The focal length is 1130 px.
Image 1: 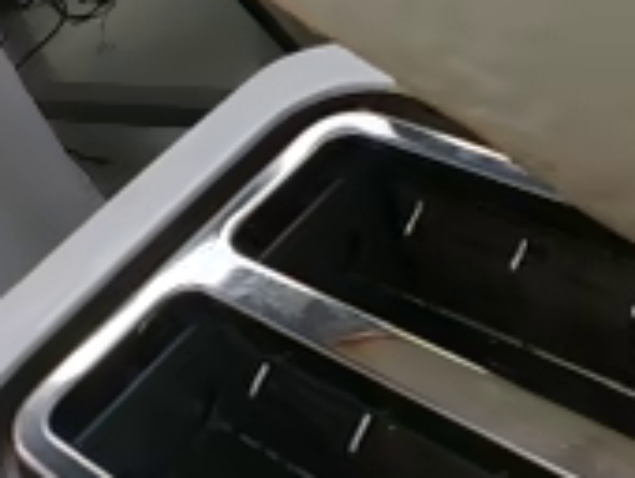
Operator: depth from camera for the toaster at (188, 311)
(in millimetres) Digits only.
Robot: 223
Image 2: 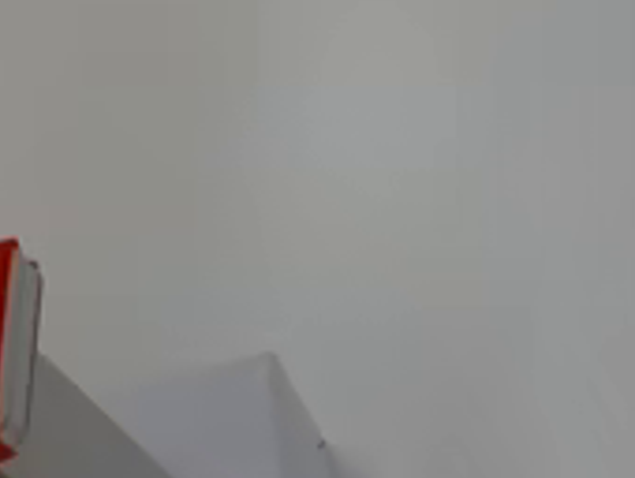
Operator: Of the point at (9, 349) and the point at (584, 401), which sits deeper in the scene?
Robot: point at (584, 401)
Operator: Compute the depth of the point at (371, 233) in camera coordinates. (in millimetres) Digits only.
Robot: 407
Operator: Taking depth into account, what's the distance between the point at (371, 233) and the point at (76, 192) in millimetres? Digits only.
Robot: 130
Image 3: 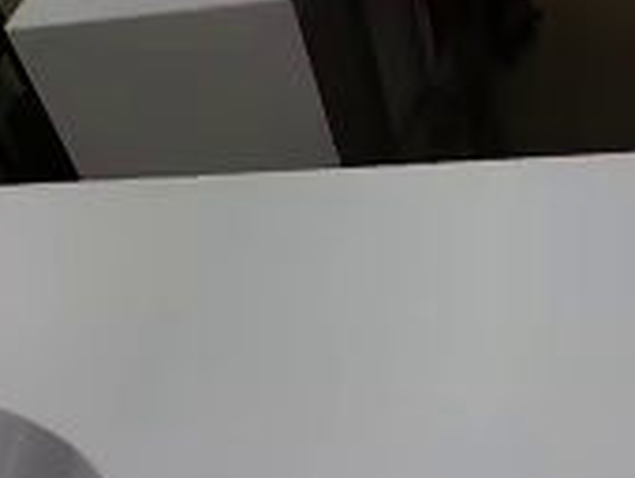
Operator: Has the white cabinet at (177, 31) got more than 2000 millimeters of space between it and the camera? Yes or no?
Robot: no
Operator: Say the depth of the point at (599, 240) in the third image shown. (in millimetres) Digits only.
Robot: 510
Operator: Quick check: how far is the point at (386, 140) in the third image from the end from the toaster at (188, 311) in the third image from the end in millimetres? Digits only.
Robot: 57
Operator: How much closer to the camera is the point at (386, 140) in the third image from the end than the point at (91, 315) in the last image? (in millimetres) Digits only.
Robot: 320
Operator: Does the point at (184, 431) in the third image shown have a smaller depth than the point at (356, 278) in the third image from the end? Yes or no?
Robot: no
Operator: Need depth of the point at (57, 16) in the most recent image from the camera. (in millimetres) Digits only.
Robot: 1458
